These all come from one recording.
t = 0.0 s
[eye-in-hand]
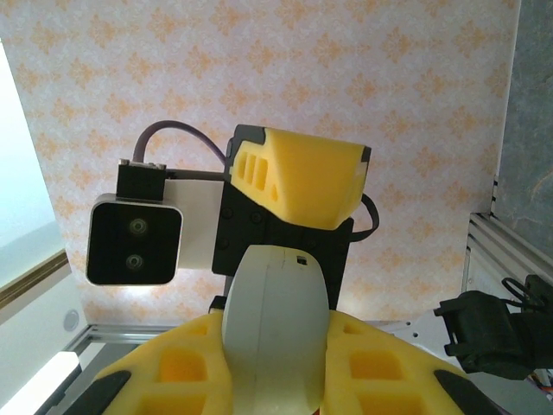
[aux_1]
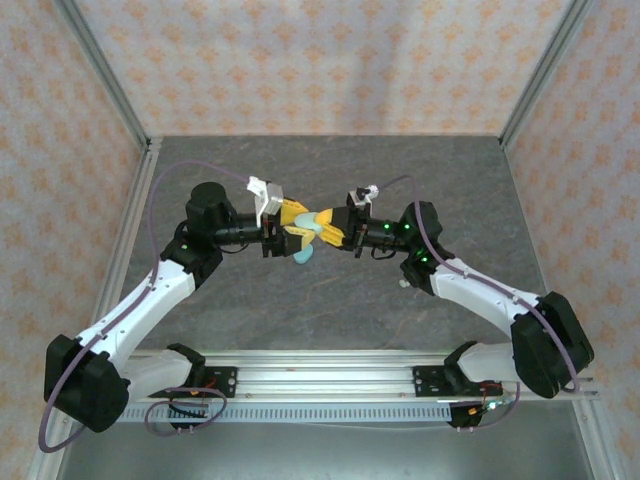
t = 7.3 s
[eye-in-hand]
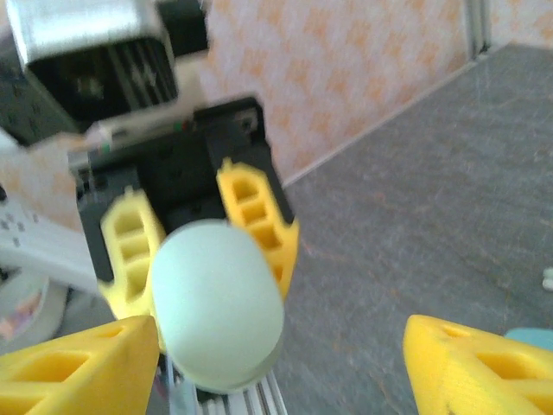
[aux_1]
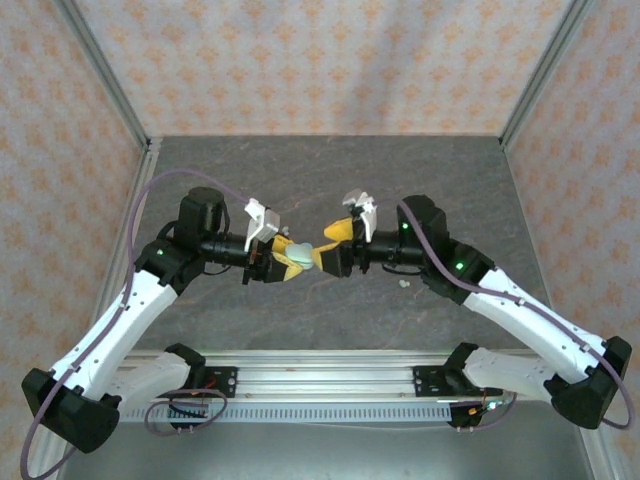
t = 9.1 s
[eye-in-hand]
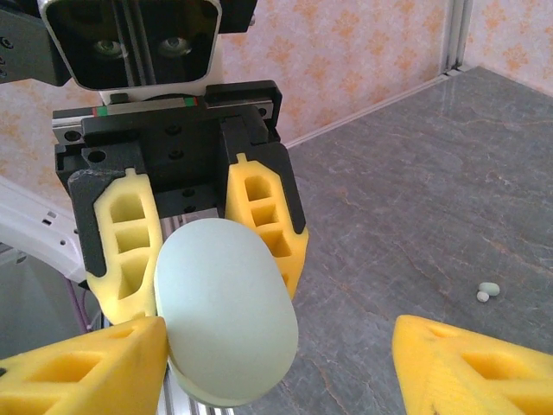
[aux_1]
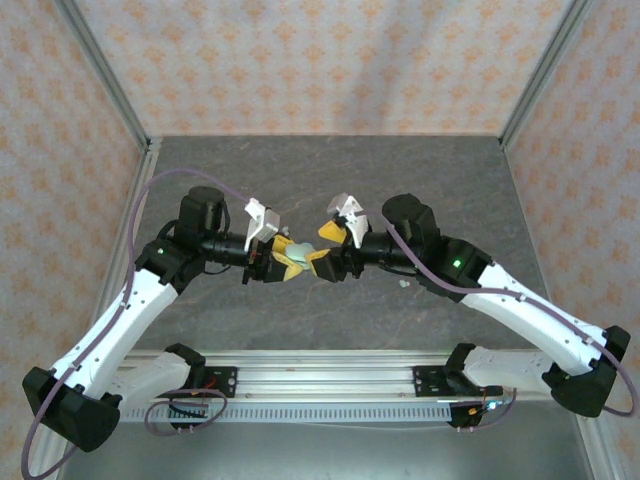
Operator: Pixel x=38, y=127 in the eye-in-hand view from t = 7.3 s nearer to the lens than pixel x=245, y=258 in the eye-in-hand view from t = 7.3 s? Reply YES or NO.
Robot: NO
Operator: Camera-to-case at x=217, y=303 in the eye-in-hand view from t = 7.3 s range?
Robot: 108 mm or so.
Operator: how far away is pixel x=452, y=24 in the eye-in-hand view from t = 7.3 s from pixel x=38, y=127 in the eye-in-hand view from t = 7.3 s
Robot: It comes to 812 mm.
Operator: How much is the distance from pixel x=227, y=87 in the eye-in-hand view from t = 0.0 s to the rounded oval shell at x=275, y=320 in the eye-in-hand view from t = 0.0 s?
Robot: Estimated: 638 mm.
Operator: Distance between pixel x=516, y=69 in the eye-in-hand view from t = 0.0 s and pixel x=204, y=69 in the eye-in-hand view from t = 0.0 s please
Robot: My estimate is 524 mm.
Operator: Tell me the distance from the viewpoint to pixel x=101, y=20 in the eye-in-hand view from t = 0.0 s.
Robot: It's roughly 639 mm from the lens.
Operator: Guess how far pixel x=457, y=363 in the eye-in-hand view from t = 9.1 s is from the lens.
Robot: Around 65 mm.
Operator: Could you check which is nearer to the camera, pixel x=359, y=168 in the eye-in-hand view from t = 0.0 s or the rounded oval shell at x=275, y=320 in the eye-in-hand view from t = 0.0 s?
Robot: The rounded oval shell at x=275, y=320 in the eye-in-hand view from t = 0.0 s is nearer.
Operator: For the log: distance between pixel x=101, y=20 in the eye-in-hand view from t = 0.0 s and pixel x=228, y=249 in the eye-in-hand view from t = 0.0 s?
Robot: The distance is about 677 mm.
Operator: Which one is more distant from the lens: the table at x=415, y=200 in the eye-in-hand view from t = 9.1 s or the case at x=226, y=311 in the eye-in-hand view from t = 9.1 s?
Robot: The table is further.
